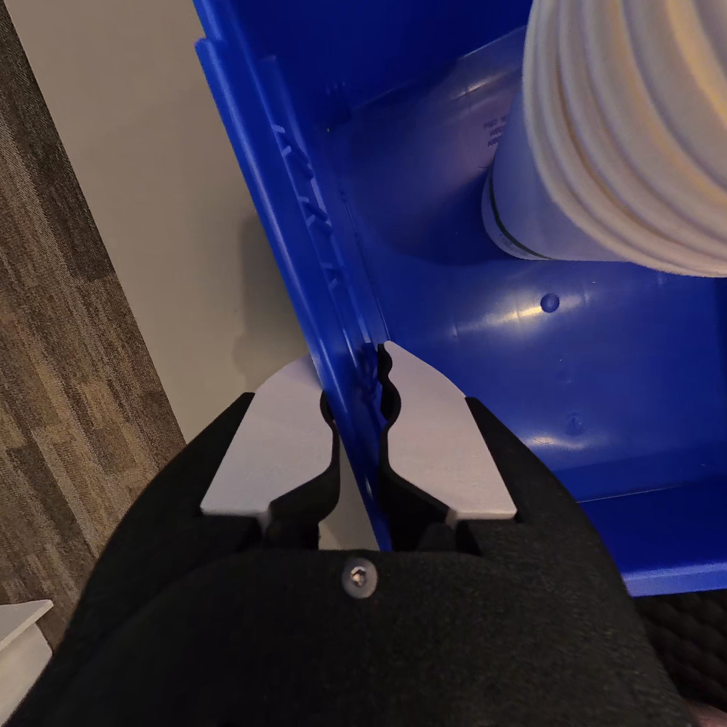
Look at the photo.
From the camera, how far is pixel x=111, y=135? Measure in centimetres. It's roughly 18.6 cm from the lens.
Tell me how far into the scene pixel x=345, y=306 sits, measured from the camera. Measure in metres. Its depth is about 0.126 m.
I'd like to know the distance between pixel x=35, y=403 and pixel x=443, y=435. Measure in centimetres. I'd say 172.4 cm.
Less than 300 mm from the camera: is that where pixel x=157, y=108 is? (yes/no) yes
